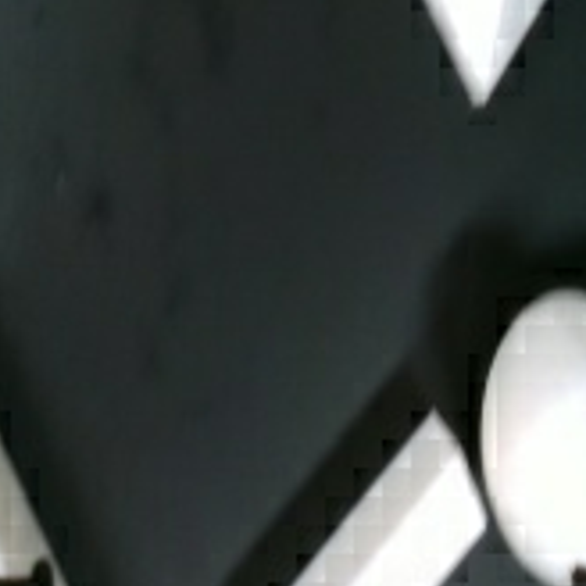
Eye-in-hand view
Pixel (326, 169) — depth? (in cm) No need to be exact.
23 centimetres.
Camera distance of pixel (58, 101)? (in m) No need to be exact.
0.22 metres.
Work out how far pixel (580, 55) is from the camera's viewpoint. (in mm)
239 millimetres.
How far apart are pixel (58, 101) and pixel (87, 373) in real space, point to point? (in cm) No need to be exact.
6 centimetres.
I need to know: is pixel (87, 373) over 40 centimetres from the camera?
No.
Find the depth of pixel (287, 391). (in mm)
238 millimetres.
